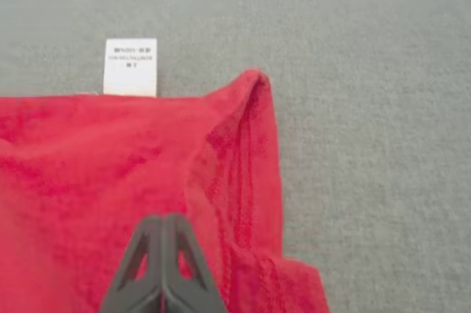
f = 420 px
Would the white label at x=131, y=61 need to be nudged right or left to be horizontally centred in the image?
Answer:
right
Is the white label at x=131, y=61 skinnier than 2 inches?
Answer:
yes
